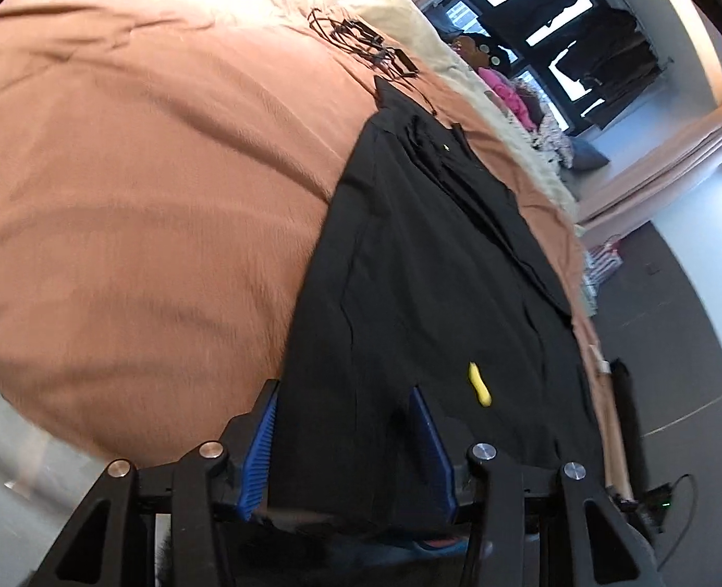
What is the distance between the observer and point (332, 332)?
0.427ft

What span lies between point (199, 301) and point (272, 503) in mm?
75

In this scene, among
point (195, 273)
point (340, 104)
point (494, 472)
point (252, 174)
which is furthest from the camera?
point (340, 104)

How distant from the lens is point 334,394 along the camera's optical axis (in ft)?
0.379

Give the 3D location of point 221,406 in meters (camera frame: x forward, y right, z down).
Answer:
(0.097, -0.047, 0.038)

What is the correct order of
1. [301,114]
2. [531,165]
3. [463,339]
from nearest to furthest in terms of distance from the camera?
[463,339]
[301,114]
[531,165]

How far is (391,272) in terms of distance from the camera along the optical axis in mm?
175

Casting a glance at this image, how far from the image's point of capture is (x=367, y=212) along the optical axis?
19.7 centimetres

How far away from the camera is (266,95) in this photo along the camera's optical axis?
0.210 meters

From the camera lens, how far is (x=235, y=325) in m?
0.114

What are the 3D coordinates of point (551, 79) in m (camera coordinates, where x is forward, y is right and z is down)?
(1.782, 1.512, -1.694)

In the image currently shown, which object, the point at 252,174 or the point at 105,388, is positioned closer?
the point at 105,388

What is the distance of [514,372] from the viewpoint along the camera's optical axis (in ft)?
0.697

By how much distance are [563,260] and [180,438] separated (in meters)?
1.104

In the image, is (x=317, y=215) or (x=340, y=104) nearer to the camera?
(x=317, y=215)

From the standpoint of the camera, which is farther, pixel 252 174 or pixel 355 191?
pixel 355 191

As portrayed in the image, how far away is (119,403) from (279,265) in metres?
0.089

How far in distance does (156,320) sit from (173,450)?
0.044 metres

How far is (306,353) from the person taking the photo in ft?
0.396

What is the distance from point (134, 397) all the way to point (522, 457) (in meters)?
0.219

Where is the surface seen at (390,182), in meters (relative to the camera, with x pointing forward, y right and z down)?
(0.237, 0.023, -0.085)

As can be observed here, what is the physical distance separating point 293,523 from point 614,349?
2.016 meters

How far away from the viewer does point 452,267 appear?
0.221 meters
